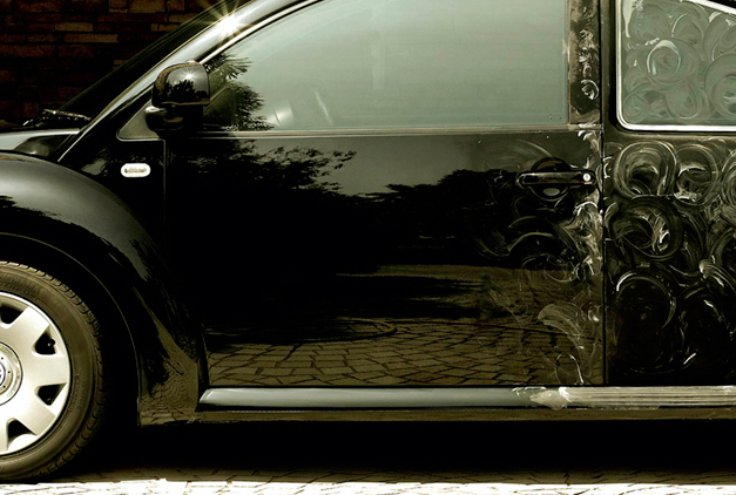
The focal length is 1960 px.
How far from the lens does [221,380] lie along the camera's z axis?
657 cm

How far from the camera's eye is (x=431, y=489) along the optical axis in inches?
256

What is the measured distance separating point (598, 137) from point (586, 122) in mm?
69

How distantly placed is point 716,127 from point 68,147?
2.16 m

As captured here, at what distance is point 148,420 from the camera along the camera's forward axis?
6.55m

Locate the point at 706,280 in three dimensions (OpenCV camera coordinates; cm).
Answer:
(111, 11, 640)

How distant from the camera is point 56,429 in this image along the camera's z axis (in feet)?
21.4

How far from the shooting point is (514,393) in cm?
644

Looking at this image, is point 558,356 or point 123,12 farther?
point 123,12

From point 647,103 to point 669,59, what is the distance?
173mm

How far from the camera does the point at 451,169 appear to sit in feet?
21.3

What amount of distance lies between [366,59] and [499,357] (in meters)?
1.10

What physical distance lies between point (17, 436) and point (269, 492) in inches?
33.9

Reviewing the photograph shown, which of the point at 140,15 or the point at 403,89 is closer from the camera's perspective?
the point at 403,89

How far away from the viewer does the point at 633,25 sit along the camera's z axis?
21.5ft

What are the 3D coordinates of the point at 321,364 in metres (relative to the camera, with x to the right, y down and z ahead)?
(-0.15, 0.38, 6.52)

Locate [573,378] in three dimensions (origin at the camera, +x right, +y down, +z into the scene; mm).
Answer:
(676, 430, 6445)

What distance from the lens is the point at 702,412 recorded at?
637cm

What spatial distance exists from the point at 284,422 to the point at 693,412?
1.62 m

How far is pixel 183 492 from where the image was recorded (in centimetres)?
647
